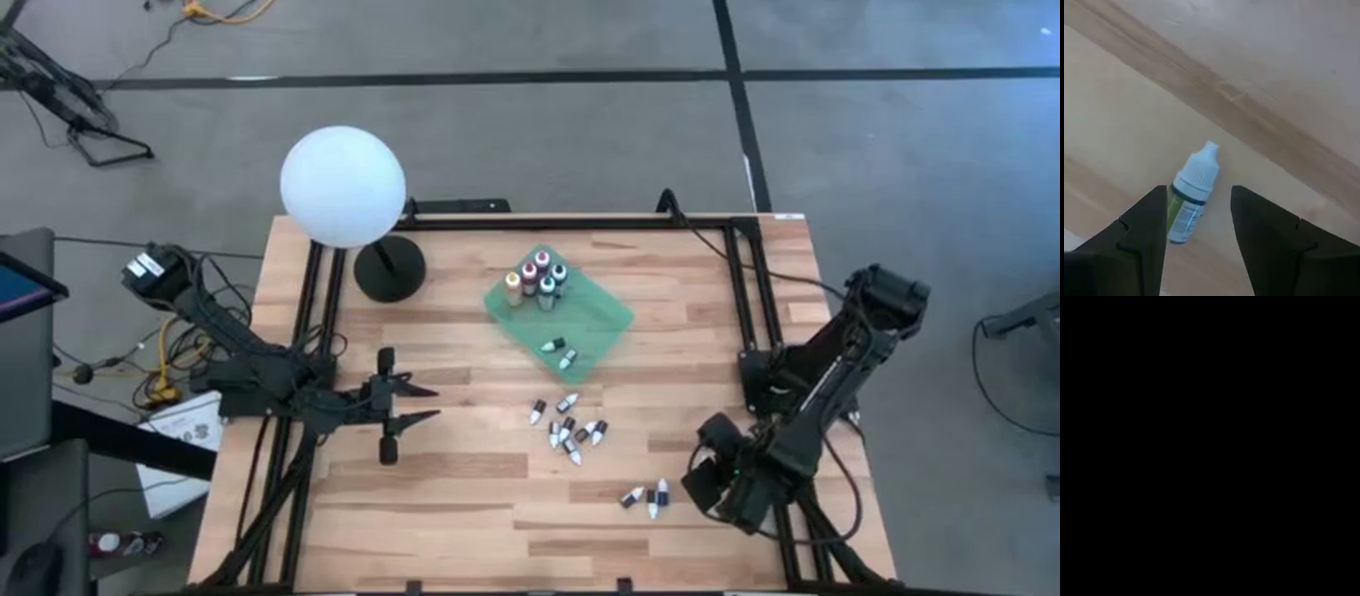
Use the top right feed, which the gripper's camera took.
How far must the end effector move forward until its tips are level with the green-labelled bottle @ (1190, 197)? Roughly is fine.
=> That'd be 1 cm.
